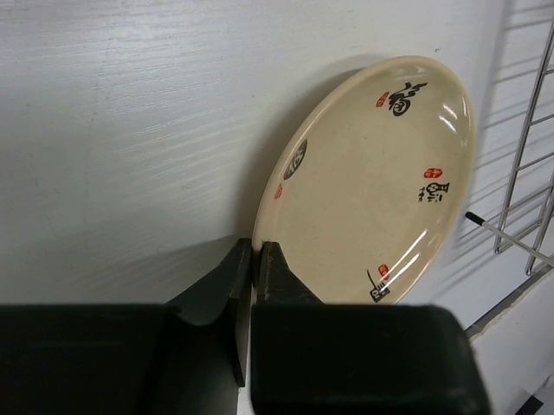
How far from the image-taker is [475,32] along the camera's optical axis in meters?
0.18

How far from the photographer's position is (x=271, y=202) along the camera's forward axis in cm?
14.5

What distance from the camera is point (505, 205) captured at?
0.29 metres

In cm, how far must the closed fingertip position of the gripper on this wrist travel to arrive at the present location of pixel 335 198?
4.9

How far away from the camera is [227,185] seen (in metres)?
0.14

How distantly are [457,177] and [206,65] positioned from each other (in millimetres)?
164

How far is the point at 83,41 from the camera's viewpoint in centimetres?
9.5

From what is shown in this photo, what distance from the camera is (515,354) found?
0.53m

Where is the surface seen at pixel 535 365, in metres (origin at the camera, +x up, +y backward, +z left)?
(-0.302, -0.656, -0.517)

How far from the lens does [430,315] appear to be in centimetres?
3.4

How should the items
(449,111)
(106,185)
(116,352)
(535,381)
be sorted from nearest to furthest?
(116,352) < (106,185) < (449,111) < (535,381)

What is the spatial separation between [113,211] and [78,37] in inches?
2.15

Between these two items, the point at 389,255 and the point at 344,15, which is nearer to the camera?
the point at 344,15

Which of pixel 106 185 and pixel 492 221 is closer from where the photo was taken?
pixel 106 185

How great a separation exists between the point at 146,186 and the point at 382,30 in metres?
0.12

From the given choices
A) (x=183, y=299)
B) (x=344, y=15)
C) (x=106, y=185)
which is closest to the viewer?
(x=183, y=299)

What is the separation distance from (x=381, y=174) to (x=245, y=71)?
95 mm

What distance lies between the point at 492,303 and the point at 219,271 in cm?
40.0

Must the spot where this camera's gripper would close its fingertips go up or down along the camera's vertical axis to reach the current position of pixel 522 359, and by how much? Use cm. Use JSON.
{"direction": "down", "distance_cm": 23.7}

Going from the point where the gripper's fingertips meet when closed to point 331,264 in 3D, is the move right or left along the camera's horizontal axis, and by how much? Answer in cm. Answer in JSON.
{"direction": "right", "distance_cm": 3.9}

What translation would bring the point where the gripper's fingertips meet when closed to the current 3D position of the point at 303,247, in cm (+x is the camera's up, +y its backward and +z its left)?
(-0.2, -2.2, -2.2)

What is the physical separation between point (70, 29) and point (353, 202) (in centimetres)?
13.9

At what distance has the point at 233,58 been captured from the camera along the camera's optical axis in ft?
0.39

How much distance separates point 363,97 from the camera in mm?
153

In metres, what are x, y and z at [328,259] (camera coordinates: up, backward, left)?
(-0.027, -0.185, -0.032)

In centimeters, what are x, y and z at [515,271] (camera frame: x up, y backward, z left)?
(-6.8, -37.9, -27.7)
